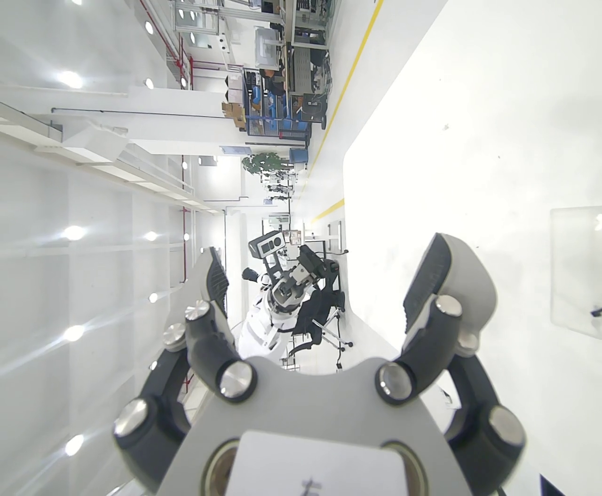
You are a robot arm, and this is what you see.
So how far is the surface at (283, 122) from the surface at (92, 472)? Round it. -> around 25 feet
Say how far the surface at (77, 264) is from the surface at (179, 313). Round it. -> around 20 feet
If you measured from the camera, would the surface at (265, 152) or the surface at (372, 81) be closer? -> the surface at (372, 81)
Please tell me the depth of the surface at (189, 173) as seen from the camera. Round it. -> around 23 feet
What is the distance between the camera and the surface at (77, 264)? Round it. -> around 13 feet
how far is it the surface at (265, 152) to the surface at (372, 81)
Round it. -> around 13 feet
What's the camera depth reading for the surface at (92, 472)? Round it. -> around 12 feet
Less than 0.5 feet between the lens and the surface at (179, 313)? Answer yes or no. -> yes
